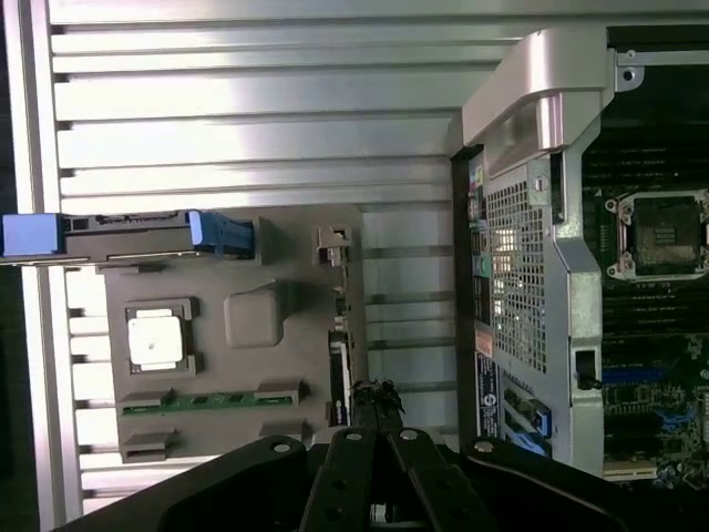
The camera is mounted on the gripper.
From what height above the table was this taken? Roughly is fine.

About 15 inches

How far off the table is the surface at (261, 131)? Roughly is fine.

About 0 inches

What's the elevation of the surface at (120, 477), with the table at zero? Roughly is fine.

About 0 inches

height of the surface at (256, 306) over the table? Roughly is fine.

About 6 inches

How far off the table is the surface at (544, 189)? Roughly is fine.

About 6 inches

